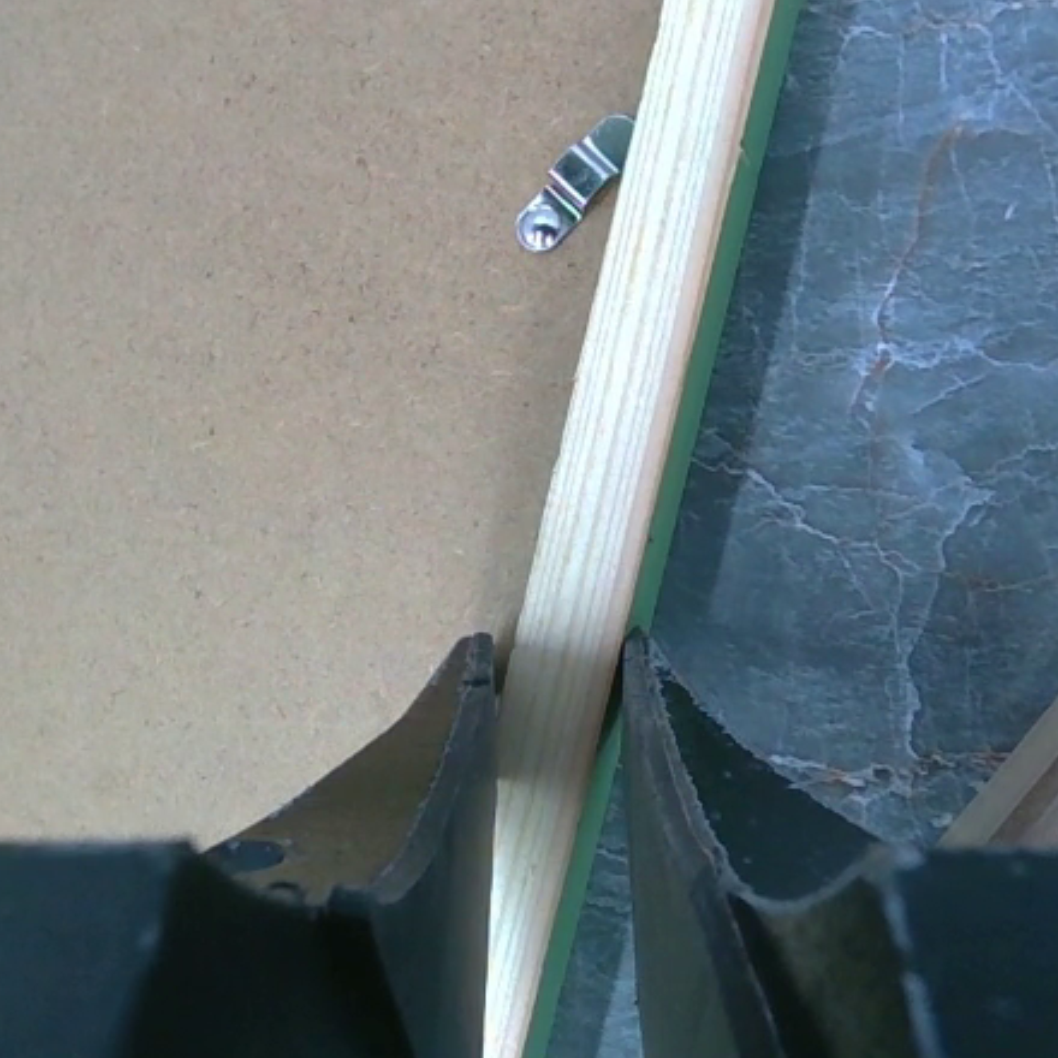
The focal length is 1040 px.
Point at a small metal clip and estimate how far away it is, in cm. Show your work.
Position in the image: (595, 159)
Endpoints: (522, 246), (629, 119)
Span in the image = √((629 − 522)² + (246 − 119)²) = 166 px
Physical span ≈ 2.4 cm
Distance from the camera = focal length × physical span / span in the image = 1040 × 2.4 / 166 = 15.0 cm
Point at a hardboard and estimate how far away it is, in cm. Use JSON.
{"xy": [70, 335], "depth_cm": 17.9}
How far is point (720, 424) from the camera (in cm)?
15.6
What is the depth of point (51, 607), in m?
0.179
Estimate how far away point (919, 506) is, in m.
0.149
